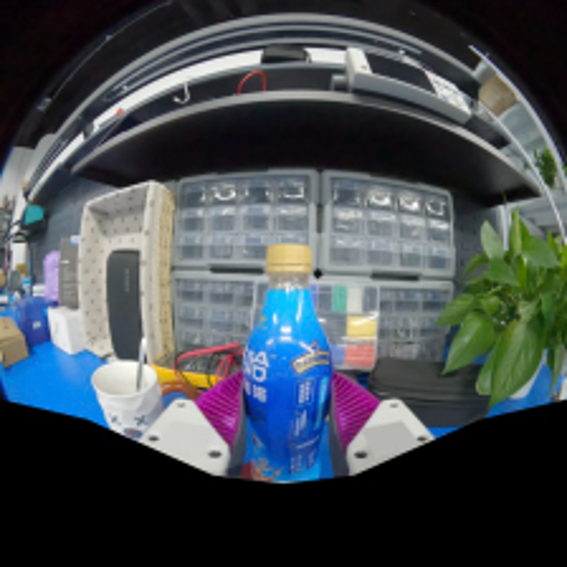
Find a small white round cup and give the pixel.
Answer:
[122,388]

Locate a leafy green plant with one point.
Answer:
[515,305]

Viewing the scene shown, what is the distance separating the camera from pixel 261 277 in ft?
1.379

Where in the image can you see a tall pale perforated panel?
(97, 267)

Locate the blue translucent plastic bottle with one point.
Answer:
(289, 375)

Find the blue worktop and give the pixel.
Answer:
[39,380]
